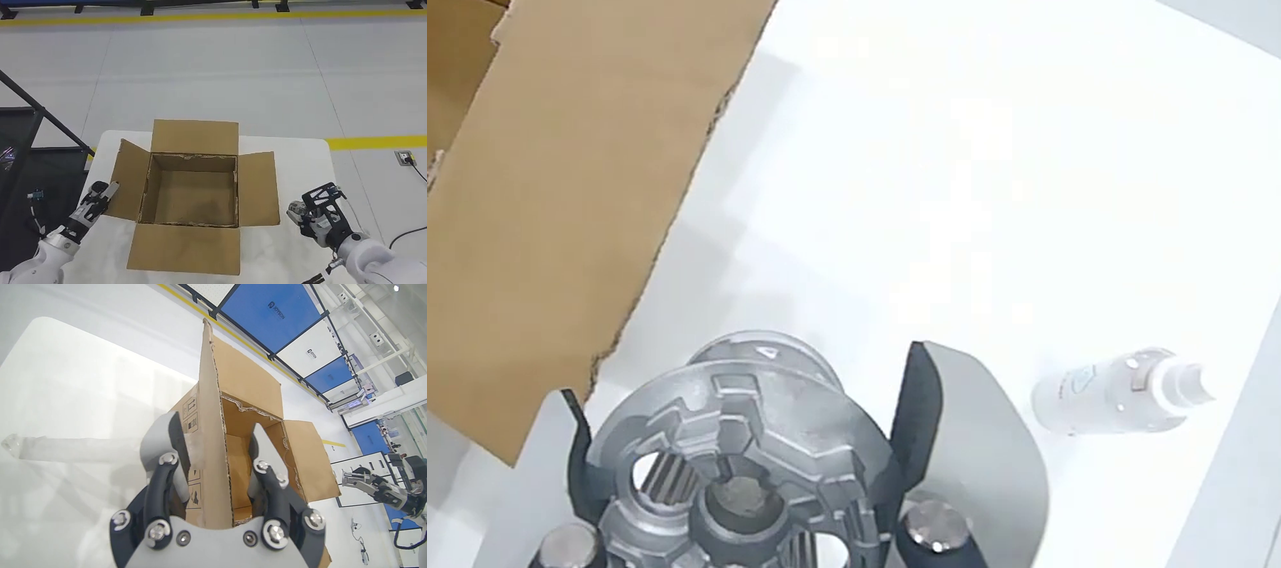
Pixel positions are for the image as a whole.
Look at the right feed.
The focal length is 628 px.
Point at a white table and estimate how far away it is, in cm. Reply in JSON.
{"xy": [992, 139], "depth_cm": 38.4}
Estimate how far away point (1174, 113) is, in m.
0.38
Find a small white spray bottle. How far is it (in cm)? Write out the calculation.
Position in the image: (1120, 391)
Opposite edges: (1110, 360), (1131, 433)
Apparent span = √((1131 − 1110)² + (433 − 360)²) = 76 px
True span ≈ 3.6 cm
Distance from the camera = focal length × true span ÷ apparent span = 628 × 3.6 ÷ 76 = 29.7 cm
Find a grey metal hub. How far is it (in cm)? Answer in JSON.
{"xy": [736, 509], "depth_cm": 11.7}
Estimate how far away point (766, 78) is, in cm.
39.6
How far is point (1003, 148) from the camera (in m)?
0.38
